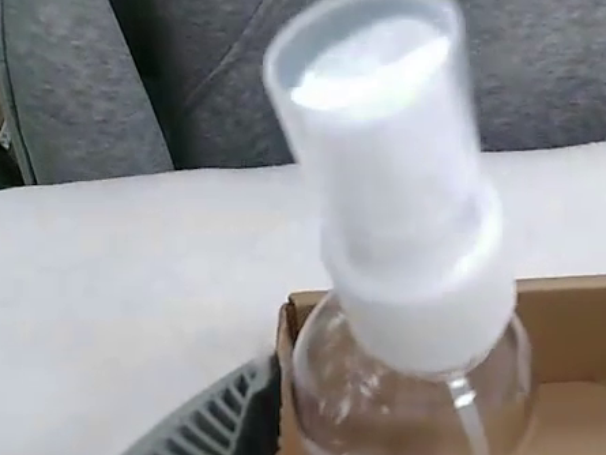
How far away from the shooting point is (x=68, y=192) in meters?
0.255

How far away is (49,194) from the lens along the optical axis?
10.06 inches

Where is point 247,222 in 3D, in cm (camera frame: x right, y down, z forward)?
(-2.2, -0.2, 23.9)

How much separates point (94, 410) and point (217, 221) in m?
0.081

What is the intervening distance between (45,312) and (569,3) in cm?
23.6

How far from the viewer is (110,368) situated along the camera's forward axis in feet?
0.683

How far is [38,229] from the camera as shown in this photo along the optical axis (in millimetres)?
246

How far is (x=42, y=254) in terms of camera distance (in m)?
0.239

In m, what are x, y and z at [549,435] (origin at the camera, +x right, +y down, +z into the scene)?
(0.072, 0.061, 0.176)

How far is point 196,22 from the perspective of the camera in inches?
9.91

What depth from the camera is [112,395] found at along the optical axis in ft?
0.665

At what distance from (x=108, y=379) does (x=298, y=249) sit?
79mm

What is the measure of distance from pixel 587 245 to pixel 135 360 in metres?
0.161

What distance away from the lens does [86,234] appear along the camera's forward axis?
24.2 cm

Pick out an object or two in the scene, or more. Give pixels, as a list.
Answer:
- white spray cap (403, 323)
- capped bottle (409, 405)
